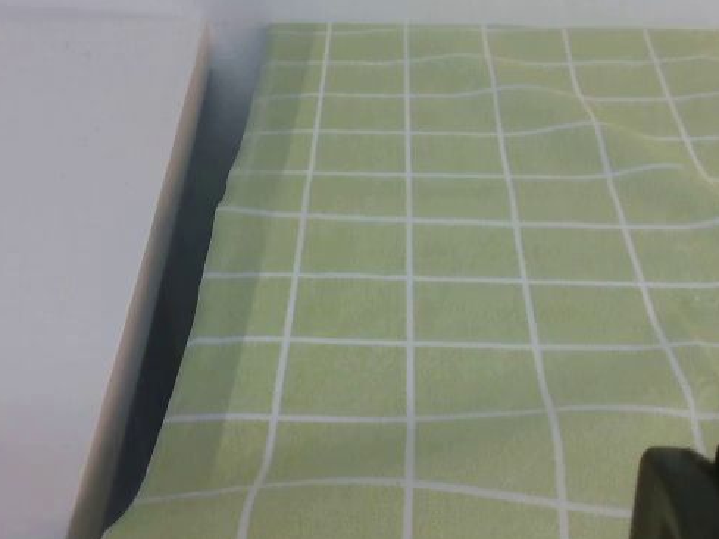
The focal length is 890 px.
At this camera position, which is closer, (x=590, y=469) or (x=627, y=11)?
(x=590, y=469)

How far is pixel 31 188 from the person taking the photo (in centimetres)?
45.2

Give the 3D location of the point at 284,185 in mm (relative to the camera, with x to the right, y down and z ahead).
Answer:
(-38, -42, 446)

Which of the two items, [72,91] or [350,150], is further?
[72,91]

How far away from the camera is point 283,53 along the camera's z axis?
0.571m

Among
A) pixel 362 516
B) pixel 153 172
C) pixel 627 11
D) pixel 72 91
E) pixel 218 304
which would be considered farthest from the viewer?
pixel 627 11

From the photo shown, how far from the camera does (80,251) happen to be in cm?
41.2

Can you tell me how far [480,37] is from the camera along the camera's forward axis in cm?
59.0

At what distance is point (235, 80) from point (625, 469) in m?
0.430

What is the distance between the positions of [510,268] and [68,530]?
0.212 metres

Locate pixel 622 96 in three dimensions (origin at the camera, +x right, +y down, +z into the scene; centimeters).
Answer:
(15.4, -10.2, 52.6)

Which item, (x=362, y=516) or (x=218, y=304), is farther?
(x=218, y=304)

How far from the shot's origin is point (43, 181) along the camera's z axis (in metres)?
0.457

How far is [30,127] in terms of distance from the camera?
1.641ft

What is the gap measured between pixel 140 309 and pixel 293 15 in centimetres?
29.1

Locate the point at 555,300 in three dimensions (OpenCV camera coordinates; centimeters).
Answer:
(8.3, 1.3, 37.9)

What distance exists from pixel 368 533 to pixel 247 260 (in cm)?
15.4

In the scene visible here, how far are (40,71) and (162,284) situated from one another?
19.1 centimetres

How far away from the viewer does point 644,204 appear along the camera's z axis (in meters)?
0.435

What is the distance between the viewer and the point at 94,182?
0.457m

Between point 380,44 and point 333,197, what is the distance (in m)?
0.183

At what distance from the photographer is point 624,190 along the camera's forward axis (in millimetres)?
444

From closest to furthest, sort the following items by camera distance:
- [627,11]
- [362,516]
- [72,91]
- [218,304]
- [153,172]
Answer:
1. [362,516]
2. [218,304]
3. [153,172]
4. [72,91]
5. [627,11]
